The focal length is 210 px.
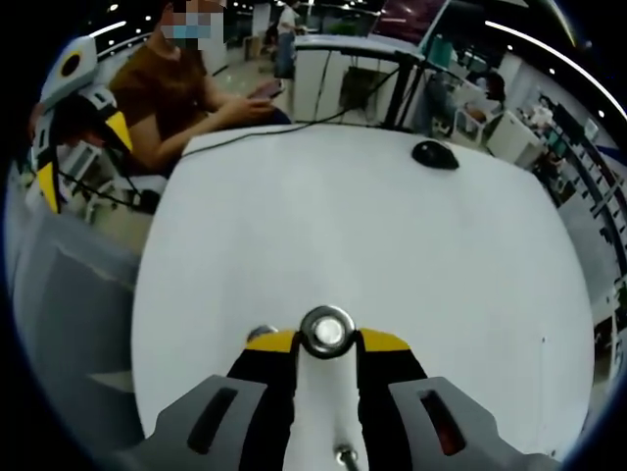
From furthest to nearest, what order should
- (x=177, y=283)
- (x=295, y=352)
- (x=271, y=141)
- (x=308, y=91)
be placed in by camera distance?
(x=308, y=91) > (x=271, y=141) > (x=177, y=283) > (x=295, y=352)

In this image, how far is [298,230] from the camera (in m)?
0.232

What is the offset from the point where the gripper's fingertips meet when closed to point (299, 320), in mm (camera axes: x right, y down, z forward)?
(-24, 12, 56)

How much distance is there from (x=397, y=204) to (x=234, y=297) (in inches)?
9.09

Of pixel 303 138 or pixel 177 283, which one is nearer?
pixel 177 283

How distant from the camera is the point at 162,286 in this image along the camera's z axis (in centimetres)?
17.9

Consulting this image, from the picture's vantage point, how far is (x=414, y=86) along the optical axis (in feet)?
3.900

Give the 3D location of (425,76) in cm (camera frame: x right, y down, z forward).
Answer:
(100.1, -156.5, 133.2)

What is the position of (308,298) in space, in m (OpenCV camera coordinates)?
(-0.012, 0.056, 0.193)

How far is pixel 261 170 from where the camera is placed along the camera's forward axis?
0.916 feet

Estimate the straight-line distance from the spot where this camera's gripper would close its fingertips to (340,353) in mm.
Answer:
16

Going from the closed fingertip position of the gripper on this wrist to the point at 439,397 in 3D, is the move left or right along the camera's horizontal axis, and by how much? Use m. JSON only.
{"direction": "right", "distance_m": 0.033}

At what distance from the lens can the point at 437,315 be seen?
19.1cm

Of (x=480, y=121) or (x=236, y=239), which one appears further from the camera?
(x=480, y=121)

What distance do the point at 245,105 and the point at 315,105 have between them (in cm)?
157.5

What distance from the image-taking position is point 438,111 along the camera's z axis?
1.420 meters

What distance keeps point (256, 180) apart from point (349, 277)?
0.584 feet

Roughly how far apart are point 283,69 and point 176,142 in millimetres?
3303

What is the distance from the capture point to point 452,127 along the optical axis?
1383mm

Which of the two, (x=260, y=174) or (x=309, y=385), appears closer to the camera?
(x=309, y=385)

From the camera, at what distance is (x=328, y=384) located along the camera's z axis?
152 mm

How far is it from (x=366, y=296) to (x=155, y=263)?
0.809 feet

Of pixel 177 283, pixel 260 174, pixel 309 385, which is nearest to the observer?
pixel 309 385

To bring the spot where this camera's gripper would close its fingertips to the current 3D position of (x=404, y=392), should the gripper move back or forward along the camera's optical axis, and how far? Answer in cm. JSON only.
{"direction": "back", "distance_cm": 7.6}

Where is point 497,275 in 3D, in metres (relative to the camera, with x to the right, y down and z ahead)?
(0.263, 0.053, 0.224)

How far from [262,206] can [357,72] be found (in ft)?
6.384

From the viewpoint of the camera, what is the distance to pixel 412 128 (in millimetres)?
1607
